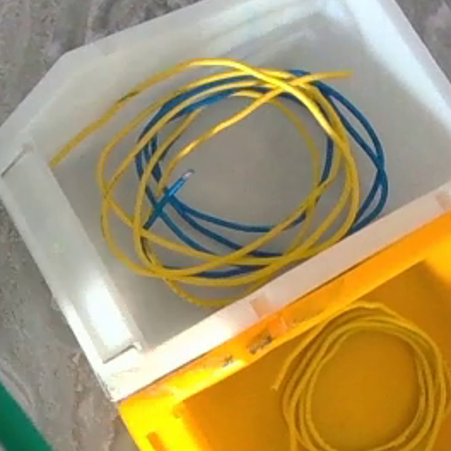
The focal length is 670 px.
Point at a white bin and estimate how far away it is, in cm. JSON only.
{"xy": [320, 14], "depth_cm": 29.9}
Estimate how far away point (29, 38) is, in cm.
33.7
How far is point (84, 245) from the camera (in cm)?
26.7
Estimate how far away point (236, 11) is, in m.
0.270
